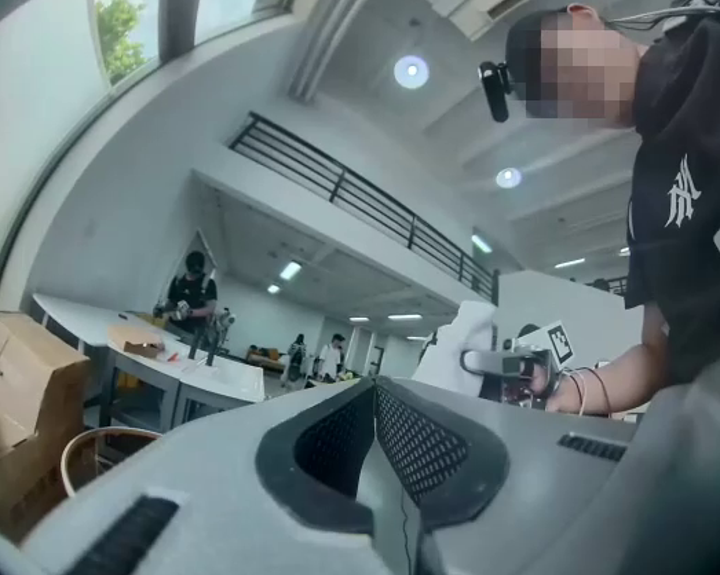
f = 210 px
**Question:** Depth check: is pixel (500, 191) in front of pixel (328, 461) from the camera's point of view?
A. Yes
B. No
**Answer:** B.

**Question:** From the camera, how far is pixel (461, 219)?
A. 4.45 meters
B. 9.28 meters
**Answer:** A.

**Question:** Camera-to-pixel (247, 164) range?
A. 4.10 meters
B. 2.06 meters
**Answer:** B.

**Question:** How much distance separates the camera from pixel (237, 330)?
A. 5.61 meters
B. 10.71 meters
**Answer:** A.

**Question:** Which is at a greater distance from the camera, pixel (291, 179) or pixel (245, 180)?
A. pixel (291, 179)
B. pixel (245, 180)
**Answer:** A.

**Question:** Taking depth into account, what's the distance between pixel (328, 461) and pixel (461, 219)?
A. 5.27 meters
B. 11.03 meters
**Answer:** A.

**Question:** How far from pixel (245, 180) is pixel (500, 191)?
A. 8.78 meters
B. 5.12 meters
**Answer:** B.

